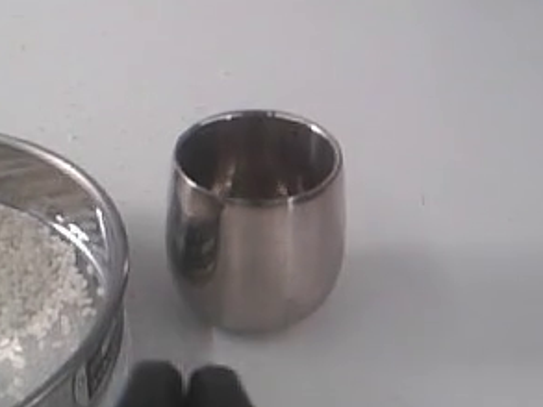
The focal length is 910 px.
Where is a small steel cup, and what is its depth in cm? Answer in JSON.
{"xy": [254, 213], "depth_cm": 34.1}
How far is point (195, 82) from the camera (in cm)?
56.3
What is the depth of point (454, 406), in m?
0.345
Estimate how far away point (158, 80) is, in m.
0.567
